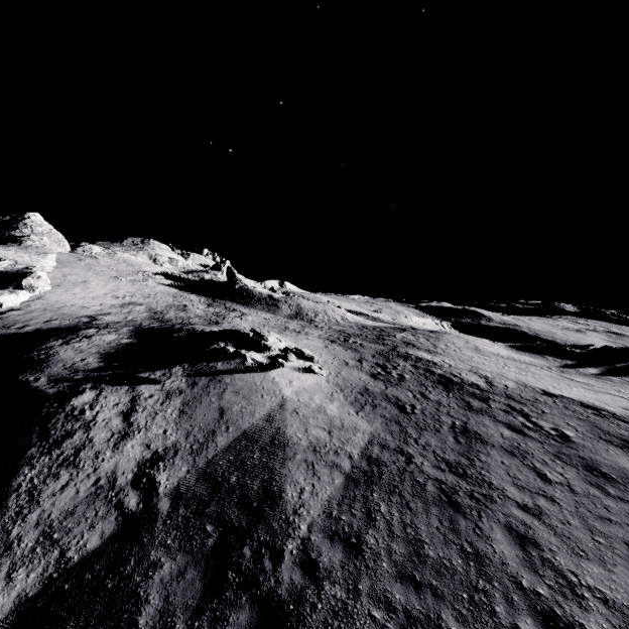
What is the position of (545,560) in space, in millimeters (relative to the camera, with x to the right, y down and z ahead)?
(4983, 5319, 6870)

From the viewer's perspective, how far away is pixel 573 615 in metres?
5.75

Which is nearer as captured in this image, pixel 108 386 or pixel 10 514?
pixel 10 514

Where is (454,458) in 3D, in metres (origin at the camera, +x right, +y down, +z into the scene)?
(4.65, 4.80, 10.67)

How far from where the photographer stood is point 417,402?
14936 mm

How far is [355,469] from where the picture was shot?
9.97 metres

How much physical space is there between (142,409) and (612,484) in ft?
51.0

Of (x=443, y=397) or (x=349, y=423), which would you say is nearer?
(x=349, y=423)

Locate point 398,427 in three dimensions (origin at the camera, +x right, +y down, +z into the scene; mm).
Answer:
(3287, 4447, 12529)

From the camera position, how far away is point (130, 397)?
12.2m

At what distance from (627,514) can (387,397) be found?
8482 mm

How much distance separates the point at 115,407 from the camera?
37.6 ft

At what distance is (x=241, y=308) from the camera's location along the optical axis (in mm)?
43259

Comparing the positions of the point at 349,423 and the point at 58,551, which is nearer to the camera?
the point at 58,551

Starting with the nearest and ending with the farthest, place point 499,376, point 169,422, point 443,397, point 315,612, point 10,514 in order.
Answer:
point 315,612 → point 10,514 → point 169,422 → point 443,397 → point 499,376

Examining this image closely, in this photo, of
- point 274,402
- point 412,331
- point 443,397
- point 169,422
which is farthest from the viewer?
point 412,331

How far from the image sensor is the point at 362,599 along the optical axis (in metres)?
6.08

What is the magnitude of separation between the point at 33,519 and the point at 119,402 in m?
4.64

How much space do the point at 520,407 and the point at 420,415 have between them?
5.71 m

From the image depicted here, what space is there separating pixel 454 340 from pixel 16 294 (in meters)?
39.8

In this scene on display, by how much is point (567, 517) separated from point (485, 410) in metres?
6.59

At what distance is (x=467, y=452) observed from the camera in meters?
11.1

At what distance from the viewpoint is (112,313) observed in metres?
29.2
